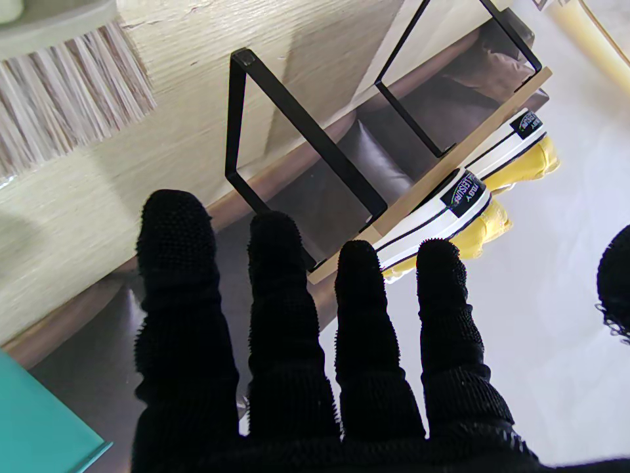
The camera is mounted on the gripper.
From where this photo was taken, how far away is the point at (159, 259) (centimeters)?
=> 8.1 cm
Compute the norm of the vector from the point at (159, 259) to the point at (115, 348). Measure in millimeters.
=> 423 mm
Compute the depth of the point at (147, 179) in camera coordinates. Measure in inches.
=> 12.8 in
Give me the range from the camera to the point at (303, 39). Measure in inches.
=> 12.2 in
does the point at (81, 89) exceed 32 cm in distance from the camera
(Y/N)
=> N
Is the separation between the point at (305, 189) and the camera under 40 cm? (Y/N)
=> N
